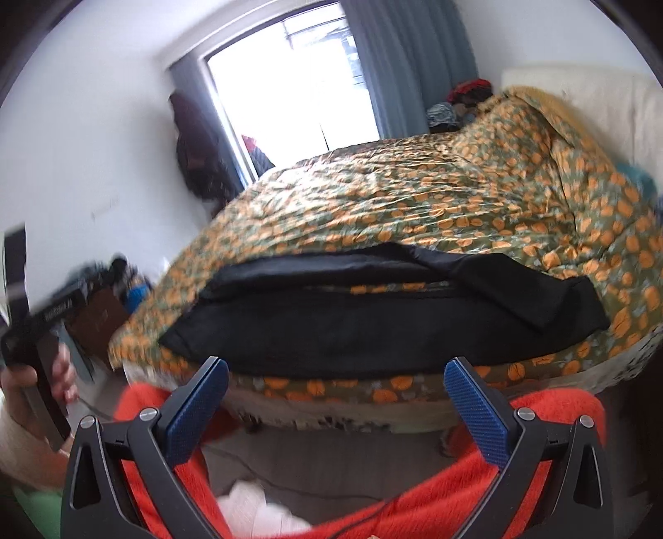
What is the depth value of the spot at pixel (286, 497)? Roughly is fine. 576 mm
how far behind the spot at pixel (511, 276), depth-wise, is the spot at pixel (383, 277)? Roughly is fine. 132 mm
Work out how far the spot at pixel (364, 151) is from the camera's viewpoint. Roughly is fine. 1495 mm
I want to know how far the spot at pixel (174, 143) is from the camera. Roughly is fine. 2107 mm
In three-dimensional space, how far apart are the spot at pixel (280, 123) and the spot at pixel (286, 497)? Roughly is fine. 3552 mm
From the camera's point of view, is the spot at pixel (146, 320) or the spot at pixel (280, 123) farther away? The spot at pixel (280, 123)
